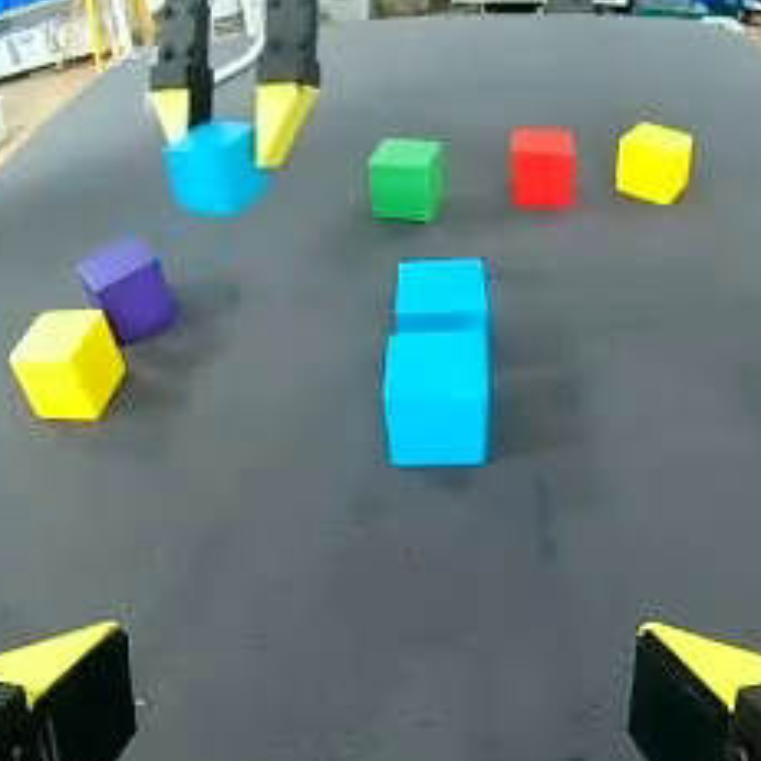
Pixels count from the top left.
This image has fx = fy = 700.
<question>To line the blue cube at (433, 367) up vertically with the yellow cube at (67, 364) in the picture, must the blue cube at (433, 367) slide to the left?</question>
<answer>Yes.</answer>
<question>If someone who confuses left with right were asked to point at the object on the right here, which would they point at, the yellow cube at (67, 364) or the red cube at (541, 153)?</question>
<answer>The yellow cube.</answer>
<question>If the green cube at (403, 166) and the blue cube at (433, 367) were towed in a line straight toward the camera, would the green cube at (403, 166) be in front?</question>
<answer>No.</answer>
<question>Using column numbers that increase to the right, is the column of the green cube at (403, 166) the bigger number compared with the red cube at (541, 153)?</question>
<answer>No.</answer>
<question>When a scanner sweeps this picture from top to bottom, does it reach the red cube at (541, 153) earlier than the blue cube at (433, 367)?</question>
<answer>Yes.</answer>
